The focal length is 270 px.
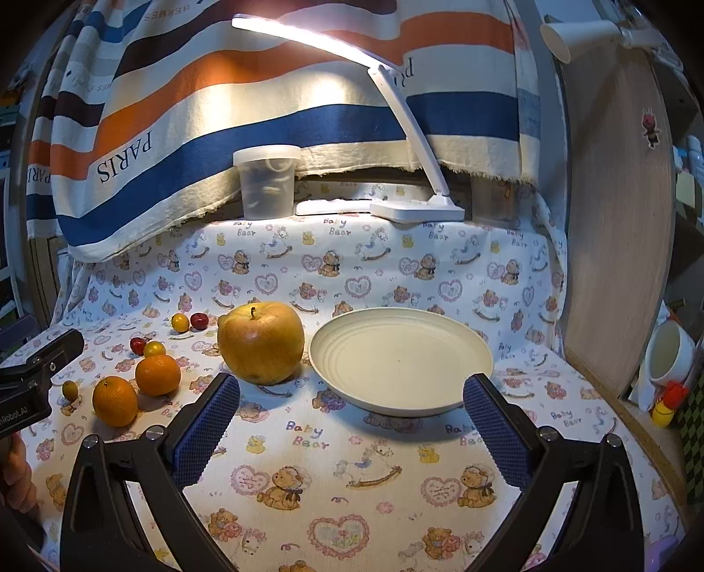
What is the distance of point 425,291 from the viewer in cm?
37.2

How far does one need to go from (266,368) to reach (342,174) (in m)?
0.36

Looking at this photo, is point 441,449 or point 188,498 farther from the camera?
point 441,449

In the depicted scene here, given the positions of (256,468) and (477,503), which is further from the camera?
(256,468)

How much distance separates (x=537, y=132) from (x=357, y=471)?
394 millimetres

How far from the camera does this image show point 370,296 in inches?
14.89

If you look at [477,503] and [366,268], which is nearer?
[477,503]

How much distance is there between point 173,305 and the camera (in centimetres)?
38.7

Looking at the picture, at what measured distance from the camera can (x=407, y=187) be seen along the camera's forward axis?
0.43 m

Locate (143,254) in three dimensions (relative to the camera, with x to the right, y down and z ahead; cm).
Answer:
(-36.9, -7.4, 36.9)

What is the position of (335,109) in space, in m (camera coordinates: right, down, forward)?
(-0.024, -0.276, 0.330)

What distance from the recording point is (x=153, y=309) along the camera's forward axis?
1.257 ft

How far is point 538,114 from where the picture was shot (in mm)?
214

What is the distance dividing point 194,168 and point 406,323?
1.205ft

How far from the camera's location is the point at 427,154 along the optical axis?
333 mm

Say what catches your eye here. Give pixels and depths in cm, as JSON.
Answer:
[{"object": "apple", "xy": [261, 342], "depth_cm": 21.8}, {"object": "lamp", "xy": [417, 210], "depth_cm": 32.6}, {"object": "plate", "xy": [401, 362], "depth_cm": 28.3}]

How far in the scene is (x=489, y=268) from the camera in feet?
1.16

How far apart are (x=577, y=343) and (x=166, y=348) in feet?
1.89
